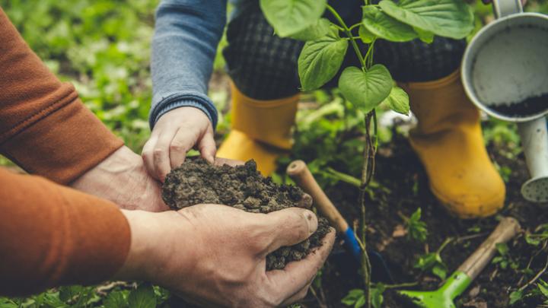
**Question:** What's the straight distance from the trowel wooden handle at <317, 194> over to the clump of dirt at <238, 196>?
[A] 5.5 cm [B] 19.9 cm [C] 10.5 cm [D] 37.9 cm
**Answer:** C

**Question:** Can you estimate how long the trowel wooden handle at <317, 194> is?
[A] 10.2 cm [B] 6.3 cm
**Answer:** A

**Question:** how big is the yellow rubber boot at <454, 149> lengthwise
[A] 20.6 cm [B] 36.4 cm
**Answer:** A

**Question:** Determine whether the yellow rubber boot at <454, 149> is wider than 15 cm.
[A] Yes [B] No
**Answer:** B

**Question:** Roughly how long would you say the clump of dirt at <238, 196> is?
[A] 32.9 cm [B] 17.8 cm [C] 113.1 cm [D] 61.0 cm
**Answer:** B

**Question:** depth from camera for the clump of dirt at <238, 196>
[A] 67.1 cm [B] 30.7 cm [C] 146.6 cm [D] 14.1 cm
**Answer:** A

